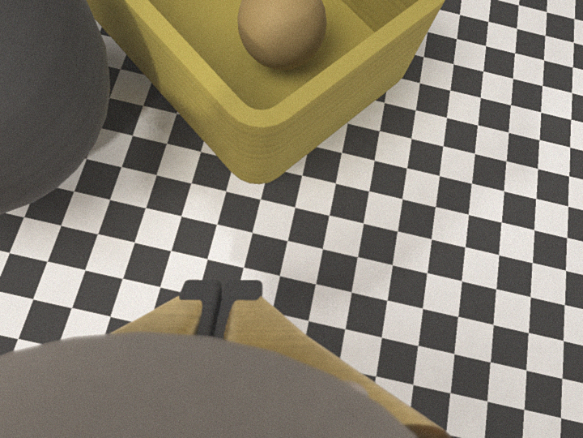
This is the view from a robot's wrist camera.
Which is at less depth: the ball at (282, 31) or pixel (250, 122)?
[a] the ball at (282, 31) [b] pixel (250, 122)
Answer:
b
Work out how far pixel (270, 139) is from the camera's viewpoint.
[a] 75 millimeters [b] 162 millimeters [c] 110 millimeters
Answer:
c
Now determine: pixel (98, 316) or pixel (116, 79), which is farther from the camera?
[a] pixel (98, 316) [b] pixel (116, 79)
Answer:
b
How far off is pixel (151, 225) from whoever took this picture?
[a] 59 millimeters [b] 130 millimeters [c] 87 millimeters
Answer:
b
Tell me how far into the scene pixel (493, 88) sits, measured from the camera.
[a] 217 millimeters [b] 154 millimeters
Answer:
b
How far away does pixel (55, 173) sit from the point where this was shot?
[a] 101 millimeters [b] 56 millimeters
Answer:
a
